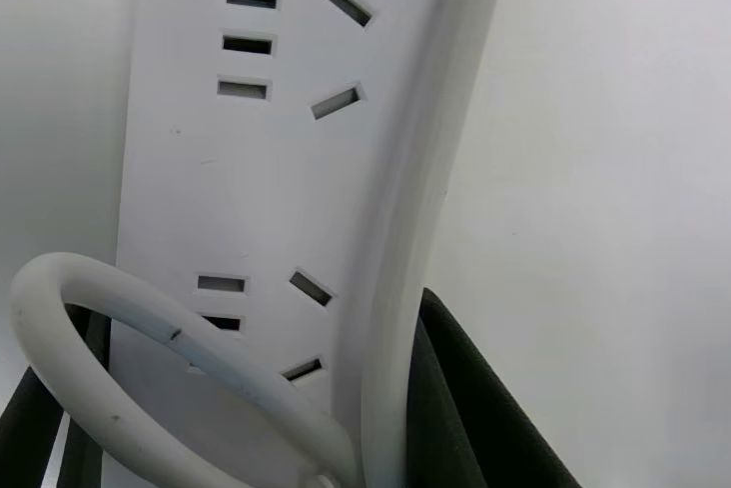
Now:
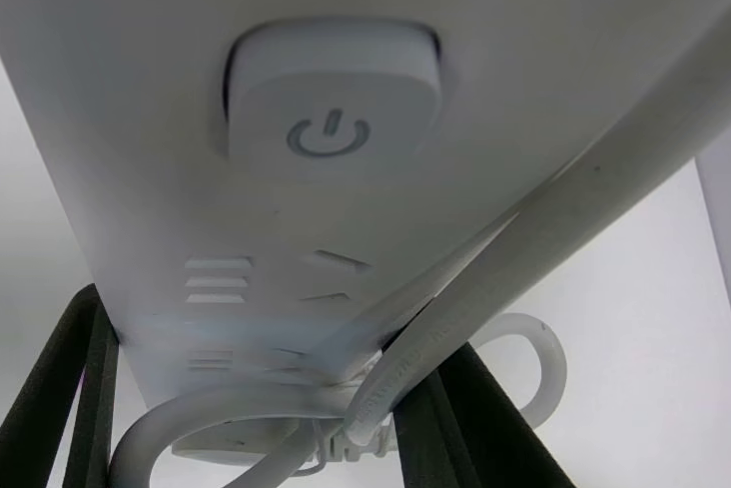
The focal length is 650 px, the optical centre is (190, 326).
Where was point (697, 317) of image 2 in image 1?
out of view
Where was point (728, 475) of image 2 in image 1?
out of view
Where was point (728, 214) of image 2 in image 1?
out of view
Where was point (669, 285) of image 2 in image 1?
out of view
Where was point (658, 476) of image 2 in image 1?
out of view
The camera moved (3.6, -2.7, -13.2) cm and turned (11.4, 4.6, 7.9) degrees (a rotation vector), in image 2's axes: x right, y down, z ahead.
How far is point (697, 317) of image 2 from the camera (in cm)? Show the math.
Same point in image 1: out of view, so can't triangulate
Depth by eye ~ 33.3 cm
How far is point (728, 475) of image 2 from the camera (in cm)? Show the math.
Same point in image 1: out of view, so can't triangulate
Depth by eye ~ 33.9 cm
